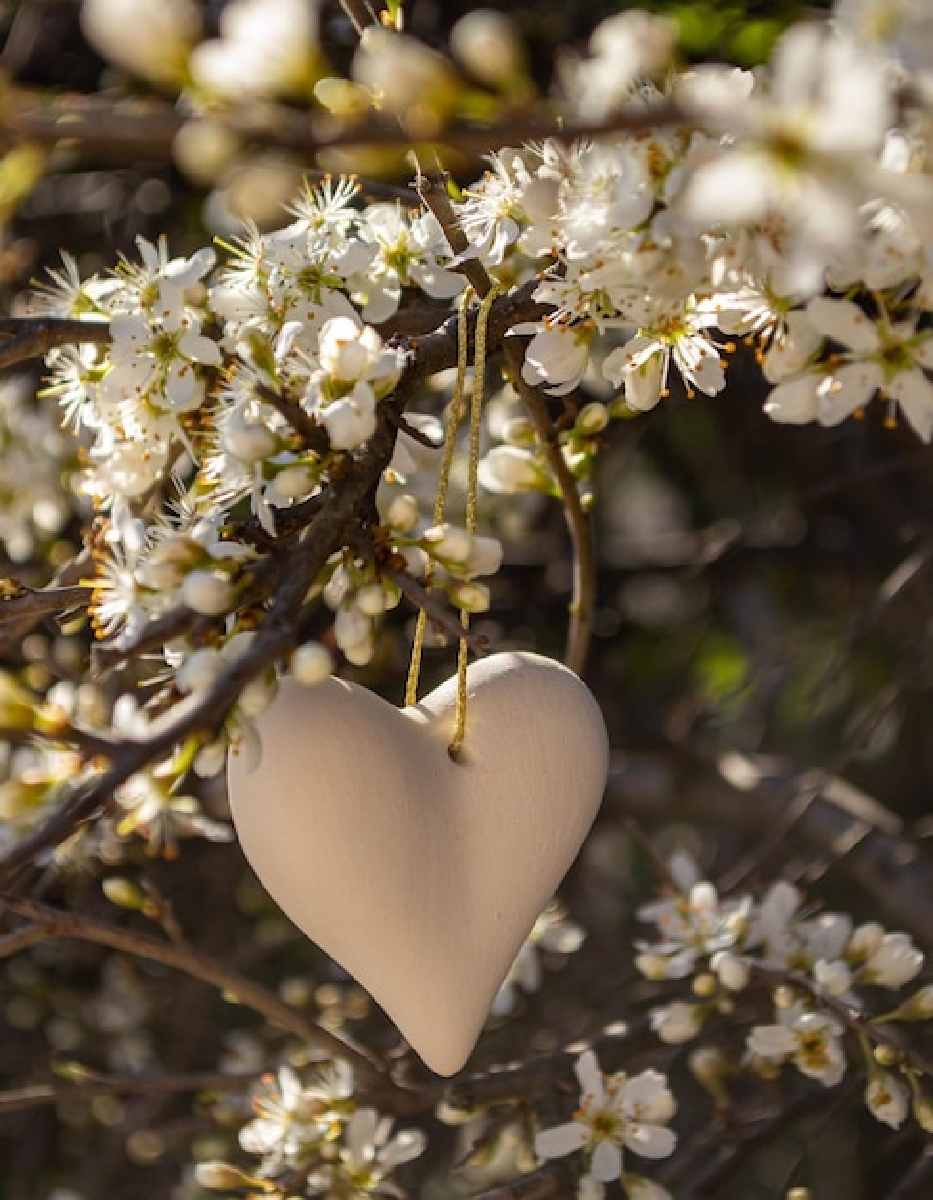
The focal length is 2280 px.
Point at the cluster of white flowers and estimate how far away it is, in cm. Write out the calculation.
Pixel: (317, 1141)
Edges: (198, 1166), (426, 1139)
Size in pixels = √((426 - 198)² + (1166 - 1139)²) = 230 px
True size ≈ 3.7 cm
Distance from the camera = focal length · true size / size in pixels = 2280 · 3.7 / 230 = 36.7 cm
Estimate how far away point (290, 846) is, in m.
0.277
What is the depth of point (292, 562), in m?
0.259
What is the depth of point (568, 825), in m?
0.294
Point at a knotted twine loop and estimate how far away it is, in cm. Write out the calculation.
Pixel: (470, 495)
Edges: (451, 756), (470, 288)
Size in pixels = √((470 - 451)² + (756 - 288)²) = 468 px
True size ≈ 6.0 cm
Distance from the camera = focal length · true size / size in pixels = 2280 · 6.0 / 468 = 29.2 cm
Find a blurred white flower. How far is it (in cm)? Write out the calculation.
Pixel: (614, 1120)
Edges: (535, 1151), (673, 1097)
Size in pixels = √((673 - 535)² + (1151 - 1097)²) = 148 px
True size ≈ 2.2 cm
Distance from the camera = focal length · true size / size in pixels = 2280 · 2.2 / 148 = 33.9 cm
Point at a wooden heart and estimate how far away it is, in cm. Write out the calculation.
Pixel: (424, 832)
Edges: (343, 967), (531, 656)
Size in pixels = √((531 - 343)² + (967 - 656)²) = 363 px
True size ≈ 4.6 cm
Distance from the camera = focal length · true size / size in pixels = 2280 · 4.6 / 363 = 28.9 cm
